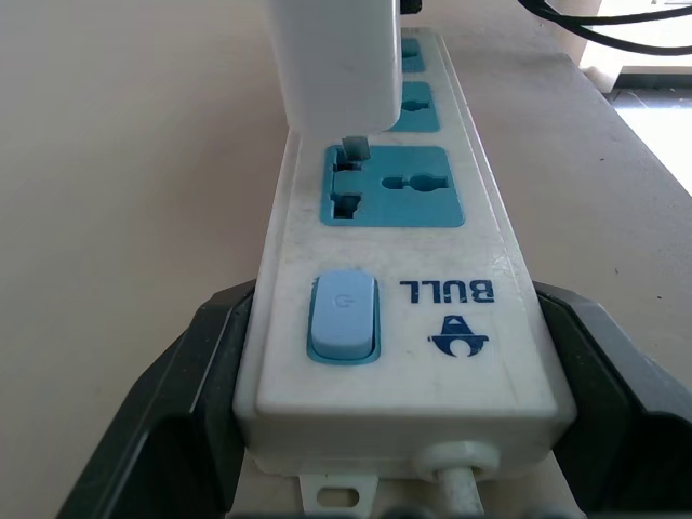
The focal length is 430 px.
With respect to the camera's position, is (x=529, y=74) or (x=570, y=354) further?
(x=529, y=74)

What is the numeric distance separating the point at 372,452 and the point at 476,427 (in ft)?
0.064

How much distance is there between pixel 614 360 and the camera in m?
0.064

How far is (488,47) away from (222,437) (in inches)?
9.84

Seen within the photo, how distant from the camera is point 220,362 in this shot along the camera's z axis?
2.67 inches

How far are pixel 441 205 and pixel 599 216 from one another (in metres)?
0.078

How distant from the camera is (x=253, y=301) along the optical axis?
85 millimetres

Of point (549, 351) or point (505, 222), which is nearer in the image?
point (549, 351)

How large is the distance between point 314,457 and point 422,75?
0.134 meters

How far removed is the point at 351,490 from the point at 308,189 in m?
0.070

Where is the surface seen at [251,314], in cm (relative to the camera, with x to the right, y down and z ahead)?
(-1.8, 1.0, 8.3)

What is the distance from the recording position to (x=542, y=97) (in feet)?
0.663

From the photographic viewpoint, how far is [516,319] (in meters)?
0.079

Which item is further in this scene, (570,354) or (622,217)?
(622,217)

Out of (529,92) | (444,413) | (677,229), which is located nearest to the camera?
(444,413)

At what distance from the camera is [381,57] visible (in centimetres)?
7.7

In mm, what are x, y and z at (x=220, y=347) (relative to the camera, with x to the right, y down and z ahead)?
(-21, 14, 70)

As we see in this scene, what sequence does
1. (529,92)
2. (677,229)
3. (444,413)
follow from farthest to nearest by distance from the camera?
(529,92) > (677,229) > (444,413)

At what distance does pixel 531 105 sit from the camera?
0.197 meters

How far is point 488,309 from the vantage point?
8.0cm

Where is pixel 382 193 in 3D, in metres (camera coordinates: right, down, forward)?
(0.009, -0.017, 0.106)

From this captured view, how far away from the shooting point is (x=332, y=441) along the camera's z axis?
0.241 ft

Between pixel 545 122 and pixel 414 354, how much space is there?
0.516 feet
